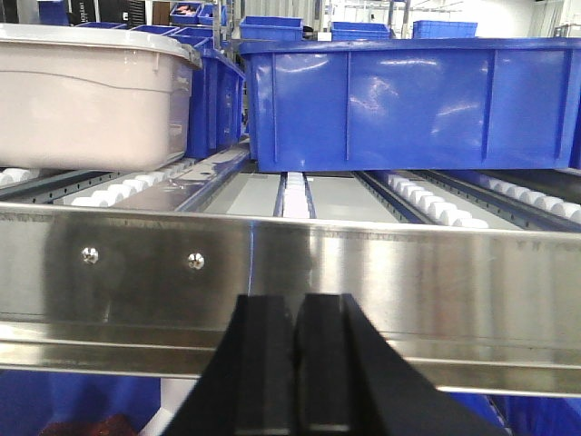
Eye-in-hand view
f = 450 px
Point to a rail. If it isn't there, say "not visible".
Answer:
column 408, row 272
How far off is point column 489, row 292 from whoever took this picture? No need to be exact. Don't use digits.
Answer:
two hundred forty-five millimetres
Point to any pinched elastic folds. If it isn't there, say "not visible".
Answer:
not visible
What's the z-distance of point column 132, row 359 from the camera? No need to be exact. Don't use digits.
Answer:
two hundred forty-six millimetres
